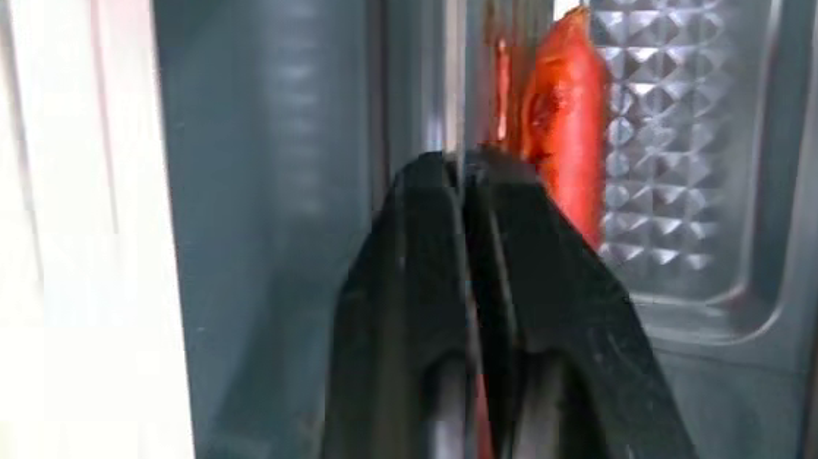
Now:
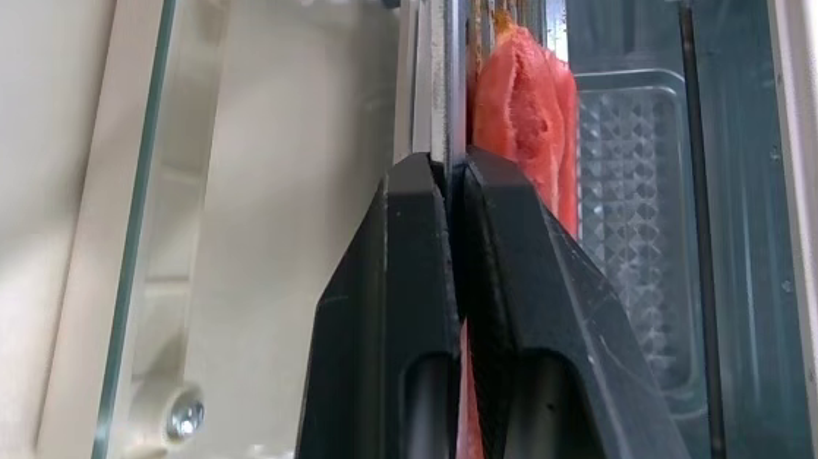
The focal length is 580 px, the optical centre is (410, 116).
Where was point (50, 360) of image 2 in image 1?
out of view
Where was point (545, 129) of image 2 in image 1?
moved
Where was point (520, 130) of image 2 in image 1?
moved
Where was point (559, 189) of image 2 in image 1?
moved
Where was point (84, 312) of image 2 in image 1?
out of view
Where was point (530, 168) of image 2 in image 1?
moved
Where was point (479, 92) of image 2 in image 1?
moved
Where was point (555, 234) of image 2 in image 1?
on the gripper
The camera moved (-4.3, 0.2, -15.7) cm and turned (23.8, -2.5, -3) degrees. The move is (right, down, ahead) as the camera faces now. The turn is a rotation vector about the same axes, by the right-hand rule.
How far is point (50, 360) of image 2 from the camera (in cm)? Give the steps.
Match in image 1: out of view, so can't triangulate
Estimated depth ≈ 14.2 cm
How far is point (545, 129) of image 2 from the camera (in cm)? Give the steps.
Match in image 1: it moved, so can't triangulate
Estimated depth ≈ 11.6 cm
